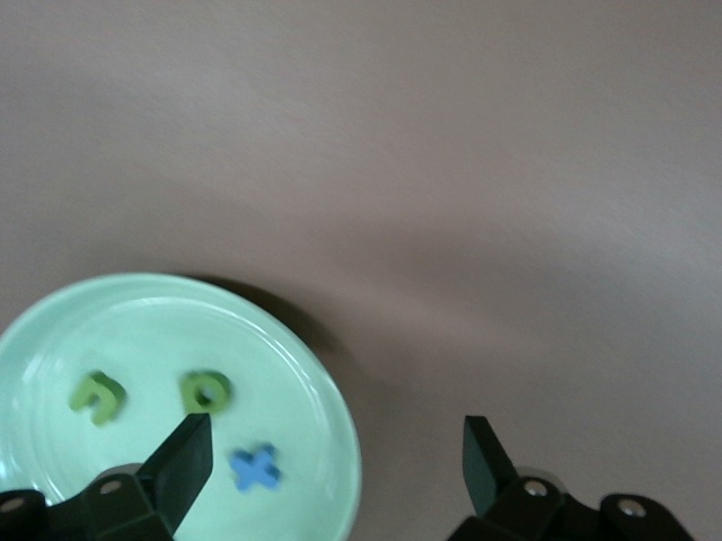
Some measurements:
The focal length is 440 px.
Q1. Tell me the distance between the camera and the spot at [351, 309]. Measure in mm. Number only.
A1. 229

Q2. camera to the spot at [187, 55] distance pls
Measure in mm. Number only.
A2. 206

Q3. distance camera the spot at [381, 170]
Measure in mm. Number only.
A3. 214

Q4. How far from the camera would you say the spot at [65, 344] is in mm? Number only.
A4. 230

